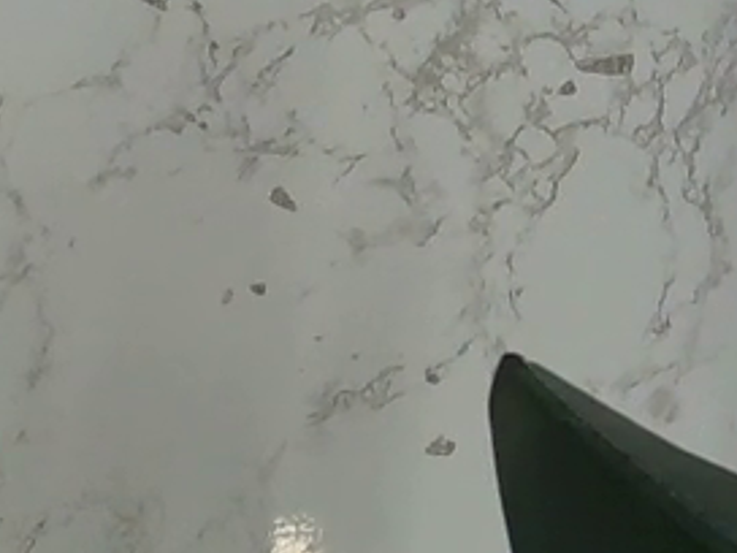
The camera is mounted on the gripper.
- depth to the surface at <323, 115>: 39 centimeters
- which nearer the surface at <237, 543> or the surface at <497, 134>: the surface at <237, 543>
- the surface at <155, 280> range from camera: 36 centimeters
